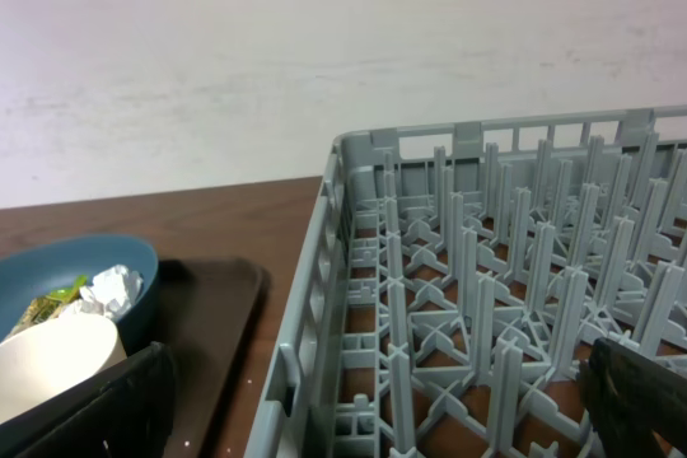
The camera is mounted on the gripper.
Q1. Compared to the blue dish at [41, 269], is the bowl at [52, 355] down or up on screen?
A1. Down

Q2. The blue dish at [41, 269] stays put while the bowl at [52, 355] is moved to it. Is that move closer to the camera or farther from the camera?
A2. Farther

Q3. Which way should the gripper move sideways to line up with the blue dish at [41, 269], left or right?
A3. Left

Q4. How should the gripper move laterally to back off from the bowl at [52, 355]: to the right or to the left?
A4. Right

